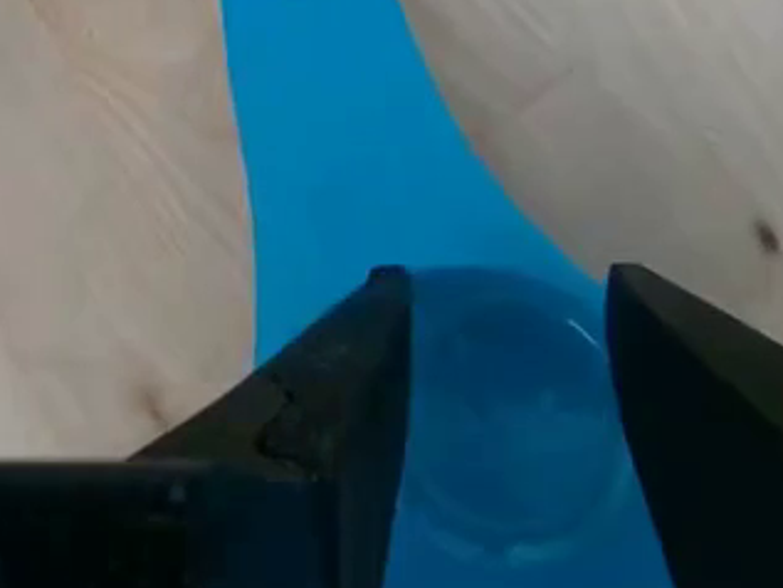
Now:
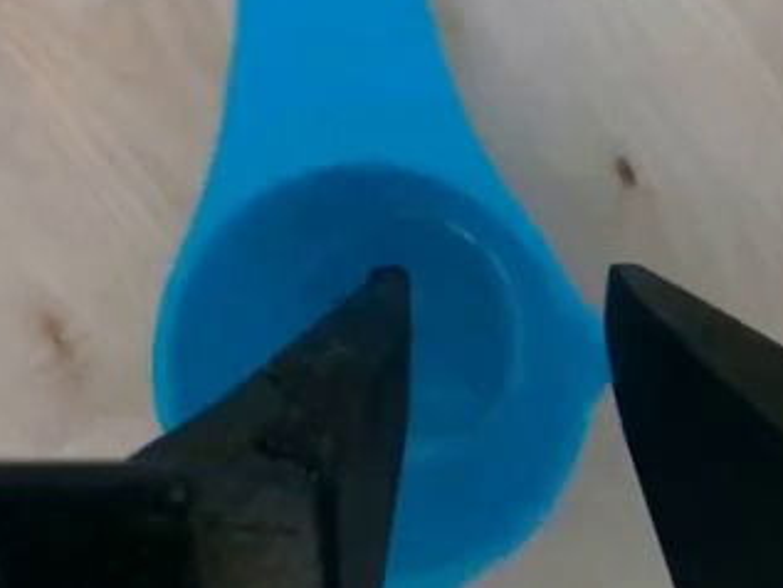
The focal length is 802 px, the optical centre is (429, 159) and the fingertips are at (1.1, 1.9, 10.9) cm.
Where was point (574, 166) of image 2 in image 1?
[711, 234]
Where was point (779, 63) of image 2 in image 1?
out of view
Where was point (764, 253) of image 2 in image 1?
out of view
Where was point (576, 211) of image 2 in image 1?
[713, 280]
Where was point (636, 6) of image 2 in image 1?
[774, 56]
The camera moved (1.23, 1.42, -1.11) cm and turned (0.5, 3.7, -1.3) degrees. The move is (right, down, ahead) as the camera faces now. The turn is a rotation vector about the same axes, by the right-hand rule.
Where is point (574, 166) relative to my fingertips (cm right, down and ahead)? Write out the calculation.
Same point in image 1: (711, 234)
Lens distortion: small
With the camera's turn undone = (711, 234) rotated by (-0.5, -3.7, 1.3) degrees = (652, 245)
Disparity in y = 245 - 166 = 79 px
Pixels from centre = 245 - 159 = 86 px
Depth = (focal length * move down - pixels from centre * move ahead) / disparity = (802 * 1.42 - 86 * (-1.11)) / 79 = (1138.84 - (-95.46)) / 79 = 1234.3 / 79 = 15.6 cm
Right of the camera = (x - centre x) * depth / focal length = (574 - 429) * 15.6 / 802 = 2.8 cm
Down from the camera = (y - centre y) * depth / focal length = (166 - 159) * 15.6 / 802 = 0.1 cm
Offset = (right, down, depth) - fingertips = (2.8, 0.1, 15.6) - (1.1, 1.9, 10.9) = (1.7, -1.8, 4.7) cm
Between the fingers? no
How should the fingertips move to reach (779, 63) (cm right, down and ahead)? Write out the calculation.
Same point in image 1: out of view, so can't triangulate
Depth by eye ~ 15.5 cm
Right of the camera = (x - centre x) * depth / focal length = (779 - 429) * 15.5 / 802 = 6.8 cm
Down from the camera = (y - centre y) * depth / focal length = (63 - 159) * 15.5 / 802 = -1.9 cm
Offset = (right, down, depth) - fingertips = (6.8, -1.9, 15.5) - (1.1, 1.9, 10.9) = (5.7, -3.8, 4.6) cm
Between the fingers? no
